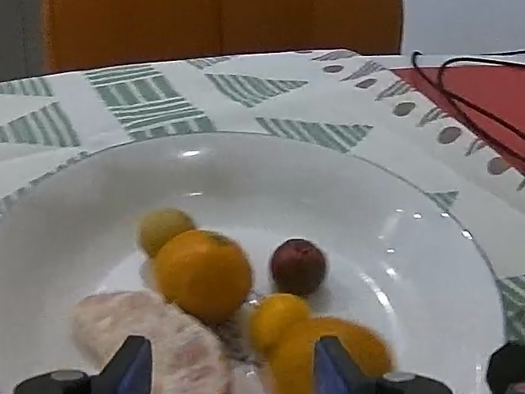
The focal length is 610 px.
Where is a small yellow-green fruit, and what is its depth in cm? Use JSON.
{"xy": [164, 227], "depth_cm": 26.3}
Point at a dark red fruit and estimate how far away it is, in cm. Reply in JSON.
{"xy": [299, 265], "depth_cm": 25.8}
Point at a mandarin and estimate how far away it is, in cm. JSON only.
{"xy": [202, 275], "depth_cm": 23.2}
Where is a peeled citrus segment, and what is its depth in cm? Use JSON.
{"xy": [175, 389], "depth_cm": 19.6}
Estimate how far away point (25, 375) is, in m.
0.191
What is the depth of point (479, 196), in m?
0.341
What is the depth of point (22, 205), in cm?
25.0
